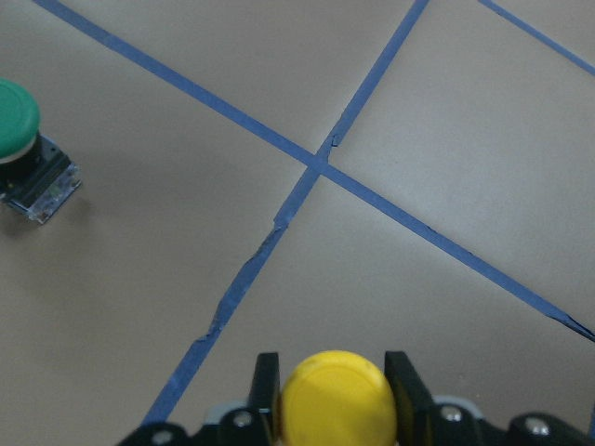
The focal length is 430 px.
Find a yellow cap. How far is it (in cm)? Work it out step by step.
Location: (337, 401)
Edge pixels: (281, 398), (393, 398)
Size in pixels = 393 − 281 = 112 px
Physical size ≈ 3.5 cm
Distance from the camera = focal length × physical size ÷ size in pixels = 430 × 3.5 ÷ 112 = 13.4 cm
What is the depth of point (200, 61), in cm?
29.6
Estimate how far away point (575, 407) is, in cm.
28.6
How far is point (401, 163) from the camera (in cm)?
31.2
